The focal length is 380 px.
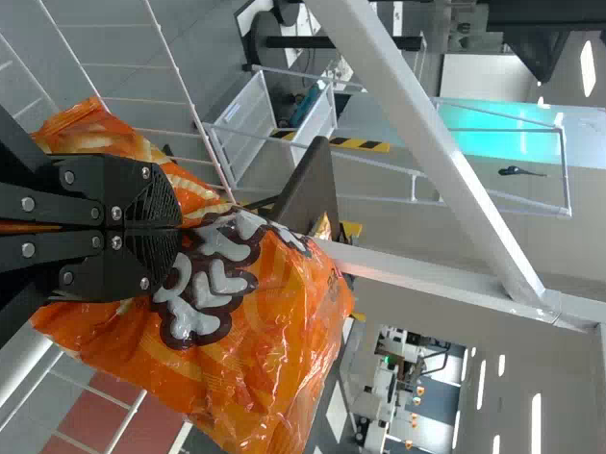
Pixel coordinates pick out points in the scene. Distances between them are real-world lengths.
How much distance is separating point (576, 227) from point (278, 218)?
1.25 meters

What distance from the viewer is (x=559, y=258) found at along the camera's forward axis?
4.732ft

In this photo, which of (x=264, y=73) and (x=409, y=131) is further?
(x=264, y=73)

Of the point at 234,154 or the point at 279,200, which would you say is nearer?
the point at 279,200

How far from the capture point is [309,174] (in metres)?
1.17

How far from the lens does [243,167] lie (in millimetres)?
2025

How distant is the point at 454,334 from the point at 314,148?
1417mm

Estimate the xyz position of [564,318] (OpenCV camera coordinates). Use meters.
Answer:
(0.155, 0.055, 0.221)

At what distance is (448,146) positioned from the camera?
0.17 meters

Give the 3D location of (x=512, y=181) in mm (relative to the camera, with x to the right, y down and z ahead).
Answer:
(910, -200, 1625)

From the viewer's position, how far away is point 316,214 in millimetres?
1270

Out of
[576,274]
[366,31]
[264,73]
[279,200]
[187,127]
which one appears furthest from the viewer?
[264,73]

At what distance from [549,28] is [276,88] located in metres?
1.42

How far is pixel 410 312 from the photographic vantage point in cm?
205.2

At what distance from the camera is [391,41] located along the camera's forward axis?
153 mm

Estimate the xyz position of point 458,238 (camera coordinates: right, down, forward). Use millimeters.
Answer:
(661, 47, 1599)

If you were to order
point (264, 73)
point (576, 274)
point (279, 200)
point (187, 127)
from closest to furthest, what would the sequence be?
point (279, 200)
point (576, 274)
point (187, 127)
point (264, 73)

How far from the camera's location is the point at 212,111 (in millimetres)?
1837

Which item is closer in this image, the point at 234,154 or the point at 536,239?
the point at 536,239

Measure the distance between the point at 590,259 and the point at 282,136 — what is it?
5.389ft

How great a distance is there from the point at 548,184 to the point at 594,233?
258mm

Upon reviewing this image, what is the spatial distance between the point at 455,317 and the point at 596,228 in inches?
29.75

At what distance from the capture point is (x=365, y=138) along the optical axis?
2.19 metres
